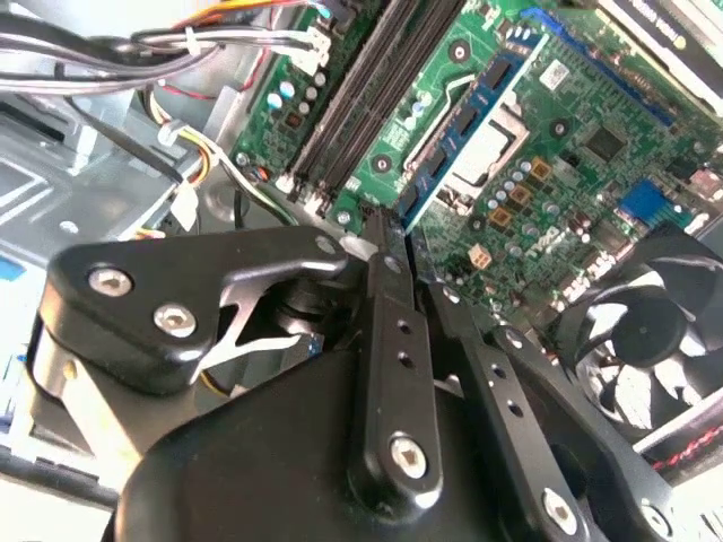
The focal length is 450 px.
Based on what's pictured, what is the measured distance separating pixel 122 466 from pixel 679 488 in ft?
0.721

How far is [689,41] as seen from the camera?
0.571 feet

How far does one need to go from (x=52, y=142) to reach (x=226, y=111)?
10.9cm

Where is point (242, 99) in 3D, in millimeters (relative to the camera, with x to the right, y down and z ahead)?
(-69, -99, 263)

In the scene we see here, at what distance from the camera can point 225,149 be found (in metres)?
0.274

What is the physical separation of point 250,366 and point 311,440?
243 millimetres

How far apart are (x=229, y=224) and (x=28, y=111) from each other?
0.132 meters

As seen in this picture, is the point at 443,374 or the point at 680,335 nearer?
the point at 443,374

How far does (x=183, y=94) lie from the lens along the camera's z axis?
264 mm

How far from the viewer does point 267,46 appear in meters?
0.198

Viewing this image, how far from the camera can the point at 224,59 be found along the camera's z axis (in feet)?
0.839

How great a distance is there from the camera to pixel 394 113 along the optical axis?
257 millimetres

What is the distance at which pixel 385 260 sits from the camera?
12.7 centimetres

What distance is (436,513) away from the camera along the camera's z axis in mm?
66

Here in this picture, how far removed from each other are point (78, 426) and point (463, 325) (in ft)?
0.280

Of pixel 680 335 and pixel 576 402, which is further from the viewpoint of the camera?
pixel 680 335

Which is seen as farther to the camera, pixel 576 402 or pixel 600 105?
pixel 600 105

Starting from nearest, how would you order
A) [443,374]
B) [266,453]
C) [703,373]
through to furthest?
[266,453], [443,374], [703,373]

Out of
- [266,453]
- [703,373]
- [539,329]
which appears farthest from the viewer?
[539,329]

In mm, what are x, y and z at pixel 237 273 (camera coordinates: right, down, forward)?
(-25, 1, 92)

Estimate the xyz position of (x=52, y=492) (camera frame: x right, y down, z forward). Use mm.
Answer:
(-132, 97, 190)

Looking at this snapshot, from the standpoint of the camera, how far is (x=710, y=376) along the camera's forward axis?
18.1 centimetres

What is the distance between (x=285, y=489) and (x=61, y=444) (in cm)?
17.9
